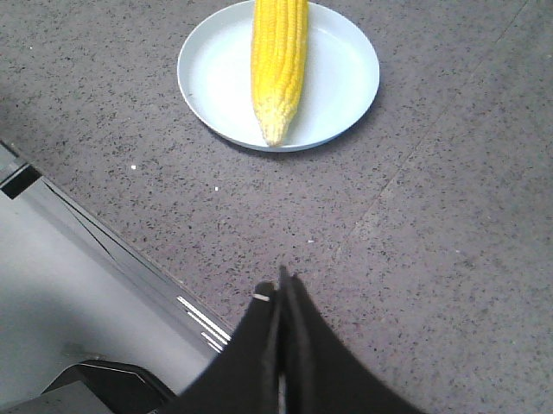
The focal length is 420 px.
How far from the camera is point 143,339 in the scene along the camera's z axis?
106.1cm

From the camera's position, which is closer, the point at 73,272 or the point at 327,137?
the point at 327,137

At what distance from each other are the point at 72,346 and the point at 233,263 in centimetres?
92.3

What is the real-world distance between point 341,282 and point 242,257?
76 millimetres

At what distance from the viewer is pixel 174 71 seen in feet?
1.35

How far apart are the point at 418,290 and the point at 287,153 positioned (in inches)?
6.01

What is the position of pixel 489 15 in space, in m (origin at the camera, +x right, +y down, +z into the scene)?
(0.232, -0.196, 0.462)

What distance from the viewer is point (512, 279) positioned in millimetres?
319

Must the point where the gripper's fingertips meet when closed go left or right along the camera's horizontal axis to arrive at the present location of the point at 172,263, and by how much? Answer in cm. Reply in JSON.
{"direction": "left", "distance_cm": 7.9}

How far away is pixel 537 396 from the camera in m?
0.28

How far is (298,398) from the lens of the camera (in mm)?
69

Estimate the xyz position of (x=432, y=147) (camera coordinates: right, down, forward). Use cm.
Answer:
(13.9, -4.3, 37.5)

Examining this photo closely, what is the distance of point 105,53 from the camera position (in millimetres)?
419

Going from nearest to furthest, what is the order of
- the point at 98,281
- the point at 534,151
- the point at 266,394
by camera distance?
1. the point at 266,394
2. the point at 534,151
3. the point at 98,281

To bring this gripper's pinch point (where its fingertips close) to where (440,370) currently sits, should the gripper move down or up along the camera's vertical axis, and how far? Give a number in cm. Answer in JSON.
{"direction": "down", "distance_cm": 8.4}

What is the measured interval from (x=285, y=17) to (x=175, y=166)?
6.37 inches

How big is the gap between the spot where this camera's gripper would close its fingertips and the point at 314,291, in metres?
0.20

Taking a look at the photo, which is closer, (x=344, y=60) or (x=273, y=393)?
(x=273, y=393)

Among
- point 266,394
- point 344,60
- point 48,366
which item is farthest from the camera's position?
point 48,366

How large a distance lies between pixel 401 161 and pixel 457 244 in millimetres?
83

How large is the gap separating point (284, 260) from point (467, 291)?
0.14 meters

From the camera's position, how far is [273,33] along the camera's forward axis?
367 mm

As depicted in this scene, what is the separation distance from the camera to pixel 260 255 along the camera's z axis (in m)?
0.32

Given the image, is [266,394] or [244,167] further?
[244,167]

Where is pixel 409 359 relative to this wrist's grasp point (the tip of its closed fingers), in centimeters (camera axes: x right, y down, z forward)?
(8.9, 7.8, 17.4)

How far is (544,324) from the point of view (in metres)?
0.30

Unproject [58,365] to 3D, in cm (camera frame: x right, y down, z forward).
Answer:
(-51.8, 40.5, 103.1)
